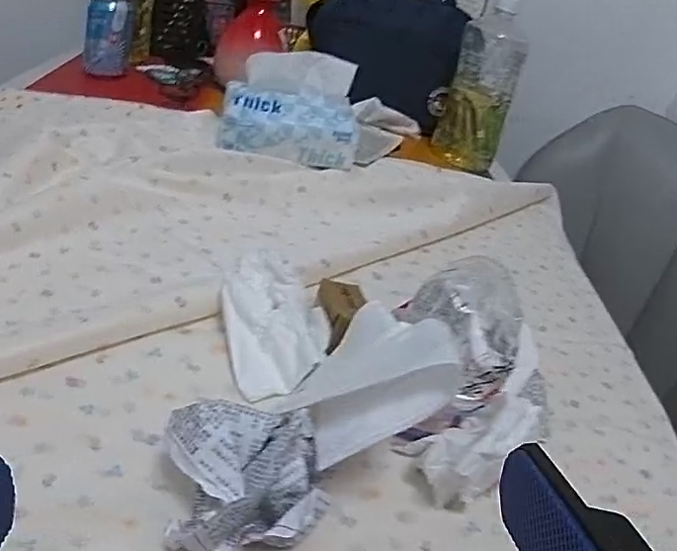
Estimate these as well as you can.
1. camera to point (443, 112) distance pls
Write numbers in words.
Seven hundred eighty-five millimetres
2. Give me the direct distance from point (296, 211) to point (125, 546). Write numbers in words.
Three hundred fifty-two millimetres
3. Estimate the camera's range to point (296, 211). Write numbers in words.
Five hundred thirty millimetres
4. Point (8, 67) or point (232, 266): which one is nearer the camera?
Point (232, 266)
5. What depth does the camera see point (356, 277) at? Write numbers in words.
Four hundred sixty-six millimetres
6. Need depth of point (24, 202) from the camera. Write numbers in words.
Three hundred ninety millimetres
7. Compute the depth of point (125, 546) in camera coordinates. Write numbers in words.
Two hundred twenty-seven millimetres
